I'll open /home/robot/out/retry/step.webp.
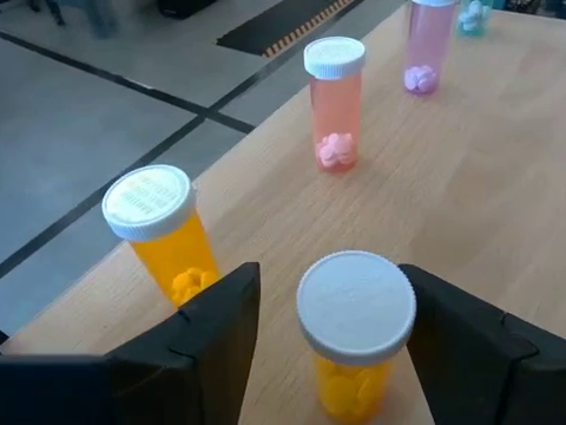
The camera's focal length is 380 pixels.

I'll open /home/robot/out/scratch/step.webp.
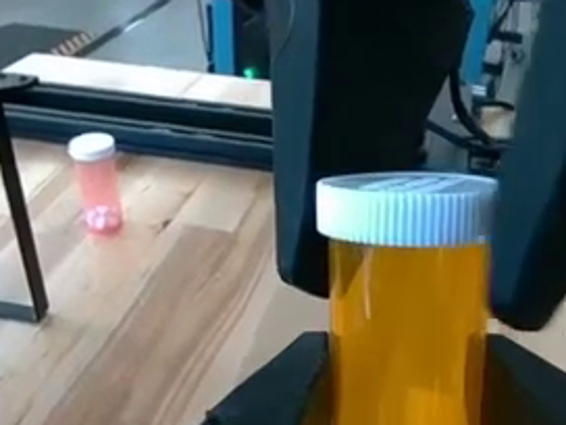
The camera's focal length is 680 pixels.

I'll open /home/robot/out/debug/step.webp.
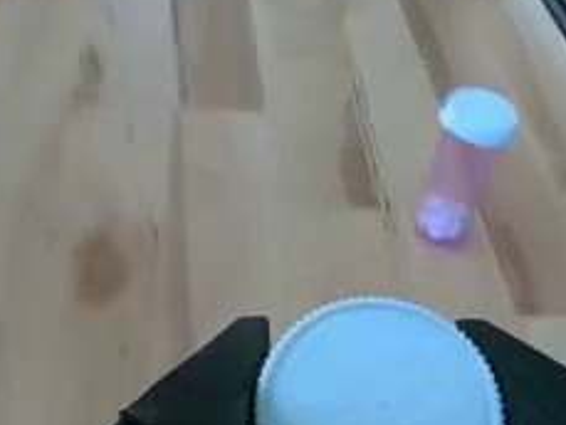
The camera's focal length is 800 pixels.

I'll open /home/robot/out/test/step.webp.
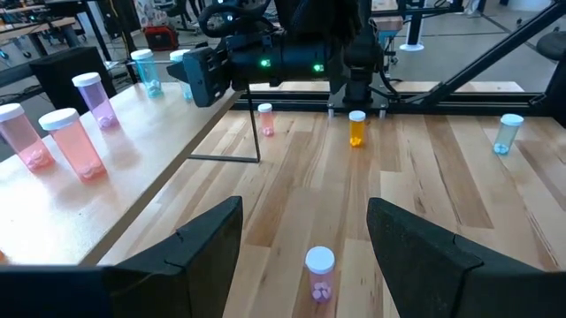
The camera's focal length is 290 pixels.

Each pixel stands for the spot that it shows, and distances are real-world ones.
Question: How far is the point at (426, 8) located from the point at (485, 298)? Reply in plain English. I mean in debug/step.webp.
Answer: Looks like 0.7 ft.

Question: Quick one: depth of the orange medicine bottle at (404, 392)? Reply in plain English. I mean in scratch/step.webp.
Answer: It's about 0.3 ft away.

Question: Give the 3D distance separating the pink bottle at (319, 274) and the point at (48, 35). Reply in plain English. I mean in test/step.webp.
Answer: They're about 13.5 ft apart.

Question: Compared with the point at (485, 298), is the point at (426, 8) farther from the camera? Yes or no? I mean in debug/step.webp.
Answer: yes

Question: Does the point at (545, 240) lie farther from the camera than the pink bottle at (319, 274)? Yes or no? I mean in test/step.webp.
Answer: yes

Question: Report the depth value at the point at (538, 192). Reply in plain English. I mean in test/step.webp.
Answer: 1.3 ft from the camera.

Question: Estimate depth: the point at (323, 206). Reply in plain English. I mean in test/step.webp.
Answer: Estimated at 1.3 ft.

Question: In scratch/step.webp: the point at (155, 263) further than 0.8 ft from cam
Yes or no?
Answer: yes

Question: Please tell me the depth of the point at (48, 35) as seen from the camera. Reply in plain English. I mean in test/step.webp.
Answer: It's about 10.1 ft away.

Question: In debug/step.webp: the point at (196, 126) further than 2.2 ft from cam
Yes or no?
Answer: no

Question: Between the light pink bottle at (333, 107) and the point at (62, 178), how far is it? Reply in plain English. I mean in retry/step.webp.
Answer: About 6.3 ft, straight-line.

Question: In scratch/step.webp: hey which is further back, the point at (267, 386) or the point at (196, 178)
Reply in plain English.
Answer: The point at (196, 178) is further.

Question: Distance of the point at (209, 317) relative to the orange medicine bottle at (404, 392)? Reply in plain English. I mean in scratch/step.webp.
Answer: Approximately 1.0 ft.

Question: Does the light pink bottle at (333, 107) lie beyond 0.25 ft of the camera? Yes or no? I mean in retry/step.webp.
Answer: yes

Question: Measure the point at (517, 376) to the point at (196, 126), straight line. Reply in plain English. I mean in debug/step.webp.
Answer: About 0.9 ft.

